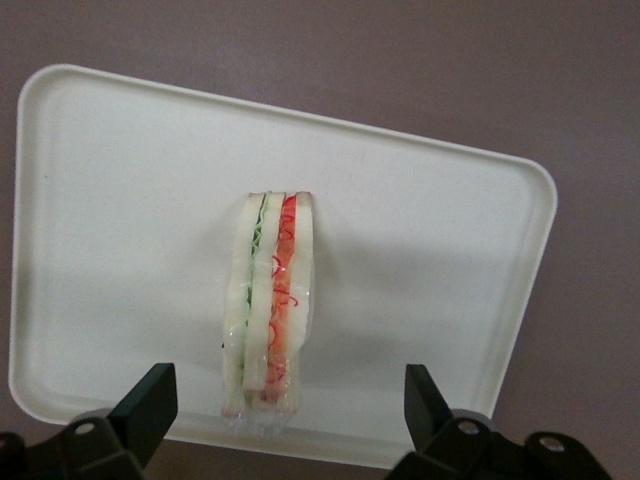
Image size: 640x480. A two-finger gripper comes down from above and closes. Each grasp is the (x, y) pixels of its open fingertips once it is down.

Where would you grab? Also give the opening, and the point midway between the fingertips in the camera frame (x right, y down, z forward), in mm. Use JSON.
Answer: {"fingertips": [[214, 299], [324, 307]], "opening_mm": 74, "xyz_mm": [-35, 39, 259]}

